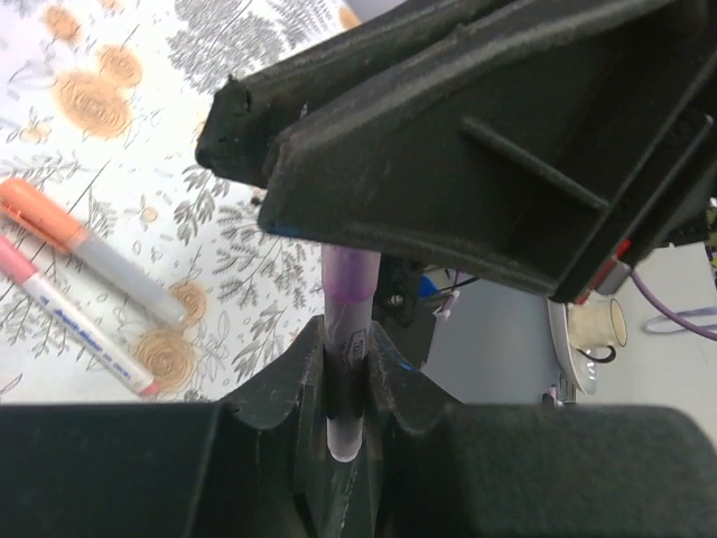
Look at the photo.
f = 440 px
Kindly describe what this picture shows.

The picture shows dark gripper parts around a purple pen, with an orange-capped pen and a pink pen lying on a white surface decorated with leaves and flowers, and a cup on a plate in the background.

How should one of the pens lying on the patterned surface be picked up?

It should be grasped gently across the middle of its barrel, with the fingers closing on either side of it.

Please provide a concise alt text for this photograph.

A dark gripper holds a purple pen beside a floral-patterned surface on which two other pens lie.

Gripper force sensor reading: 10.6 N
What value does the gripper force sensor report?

10.6 N

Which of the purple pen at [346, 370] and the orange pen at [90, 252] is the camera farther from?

orange pen

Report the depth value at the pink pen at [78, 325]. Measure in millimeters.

240

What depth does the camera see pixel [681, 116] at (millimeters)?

95

